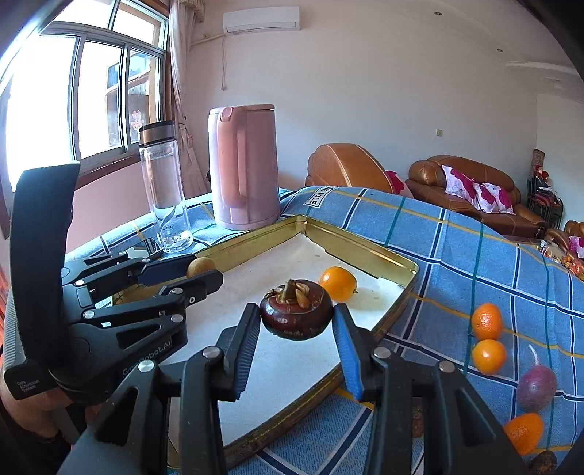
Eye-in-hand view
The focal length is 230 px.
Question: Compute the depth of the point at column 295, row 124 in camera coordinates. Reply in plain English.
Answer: Looking through the camera, the point at column 295, row 124 is about 210.1 cm away.

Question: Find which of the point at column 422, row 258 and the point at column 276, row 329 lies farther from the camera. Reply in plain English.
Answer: Measured from the camera, the farther of the point at column 422, row 258 and the point at column 276, row 329 is the point at column 422, row 258.

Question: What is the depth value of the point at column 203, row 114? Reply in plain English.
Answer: Judging by eye, the point at column 203, row 114 is 198.5 cm from the camera.

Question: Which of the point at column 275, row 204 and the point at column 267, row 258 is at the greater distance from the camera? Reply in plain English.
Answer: Ranking the point at column 275, row 204 and the point at column 267, row 258 by depth, the farther comes out as the point at column 275, row 204.

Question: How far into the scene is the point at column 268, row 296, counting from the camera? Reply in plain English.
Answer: In camera coordinates, the point at column 268, row 296 has a depth of 11.6 cm.

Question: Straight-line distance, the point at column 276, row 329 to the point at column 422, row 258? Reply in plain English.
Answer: The direct distance between the point at column 276, row 329 and the point at column 422, row 258 works out to 27.9 cm.

